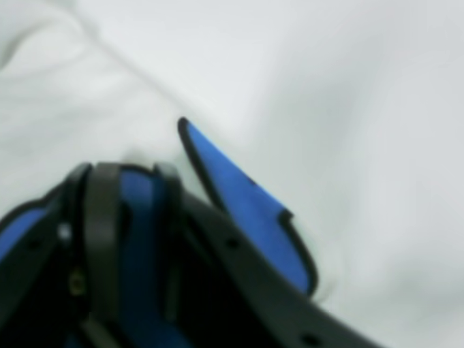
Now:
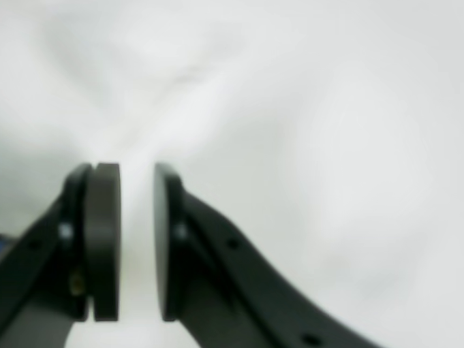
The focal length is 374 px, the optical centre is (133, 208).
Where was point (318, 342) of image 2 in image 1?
on the gripper
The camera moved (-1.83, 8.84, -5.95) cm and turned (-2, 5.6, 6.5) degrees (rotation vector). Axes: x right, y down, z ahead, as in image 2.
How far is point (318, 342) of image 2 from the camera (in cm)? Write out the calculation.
Same point in image 1: it moves with the camera, so can't triangulate
Estimated depth ≈ 5.7 cm
